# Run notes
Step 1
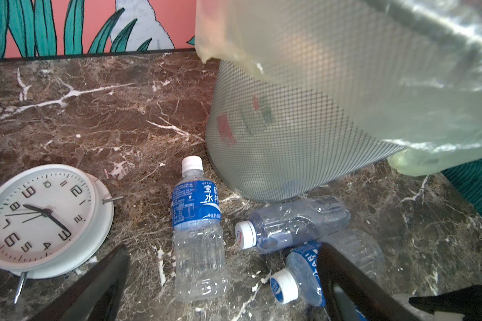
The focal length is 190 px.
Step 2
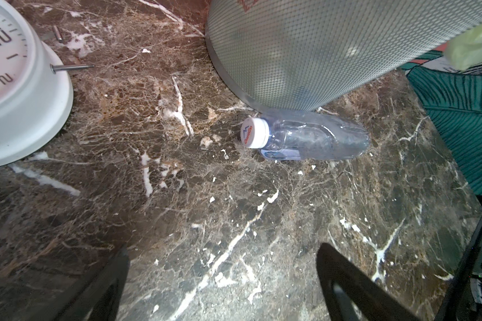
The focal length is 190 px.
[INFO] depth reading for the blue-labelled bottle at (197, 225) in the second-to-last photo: 22.7 cm
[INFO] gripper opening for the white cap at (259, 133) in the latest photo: 3.4 cm
